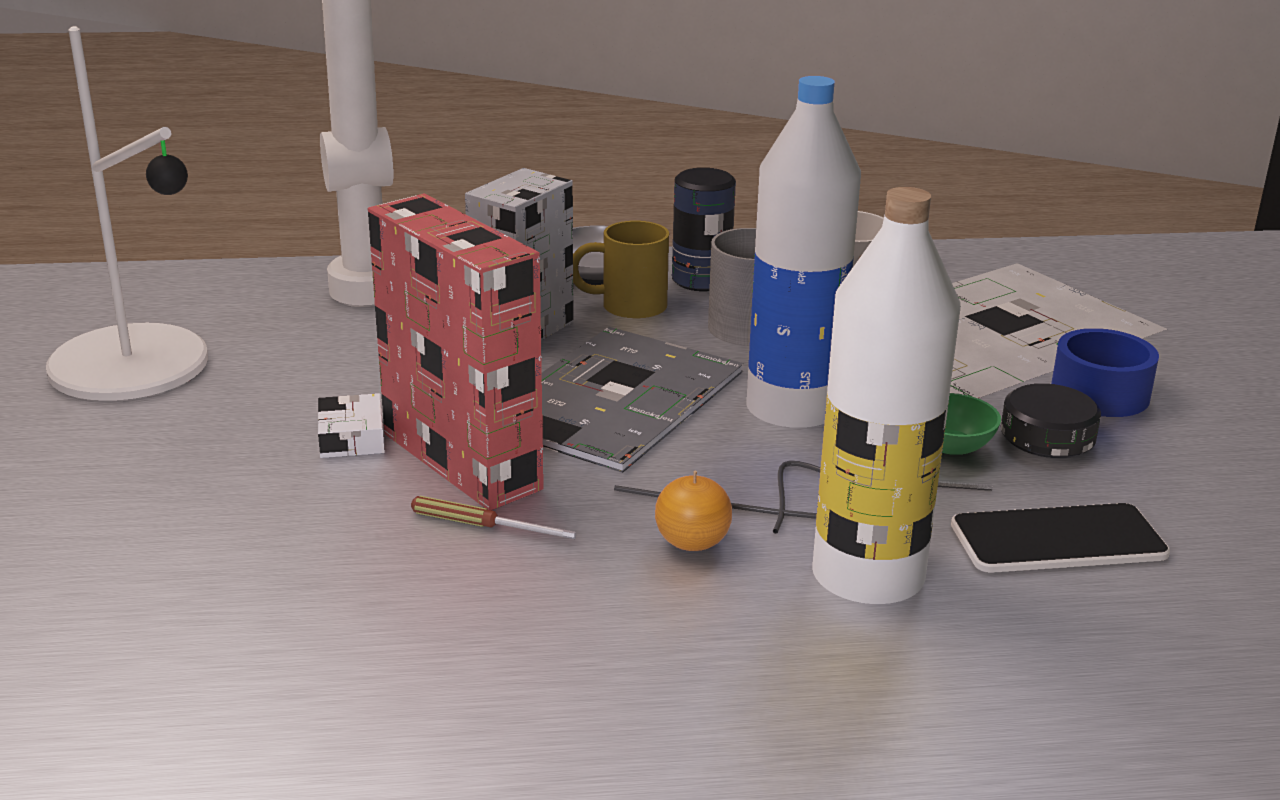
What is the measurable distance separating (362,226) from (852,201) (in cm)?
54.5

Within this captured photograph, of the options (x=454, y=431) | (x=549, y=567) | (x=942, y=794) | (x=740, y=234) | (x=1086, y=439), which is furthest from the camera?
(x=740, y=234)

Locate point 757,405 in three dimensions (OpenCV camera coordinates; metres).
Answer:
(0.109, 0.005, 1.378)

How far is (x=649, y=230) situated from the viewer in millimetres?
1590

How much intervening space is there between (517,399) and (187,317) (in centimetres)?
51.8

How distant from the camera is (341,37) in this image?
1448 mm

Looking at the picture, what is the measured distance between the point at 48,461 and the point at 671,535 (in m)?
0.555

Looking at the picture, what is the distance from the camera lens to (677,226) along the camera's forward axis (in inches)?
63.47

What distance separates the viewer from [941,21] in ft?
14.693

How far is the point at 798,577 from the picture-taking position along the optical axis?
115.7 centimetres

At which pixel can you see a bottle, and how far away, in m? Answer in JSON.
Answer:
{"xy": [886, 410], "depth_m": 1.050}

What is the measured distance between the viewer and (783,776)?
3.149 ft

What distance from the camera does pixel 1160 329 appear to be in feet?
5.139

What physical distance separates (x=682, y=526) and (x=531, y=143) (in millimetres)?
3537

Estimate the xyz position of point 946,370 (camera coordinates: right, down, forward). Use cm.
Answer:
(21.6, -2.1, 105.3)

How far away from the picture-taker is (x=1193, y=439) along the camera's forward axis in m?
1.360

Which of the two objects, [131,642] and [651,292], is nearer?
[131,642]

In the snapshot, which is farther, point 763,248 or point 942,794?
point 763,248
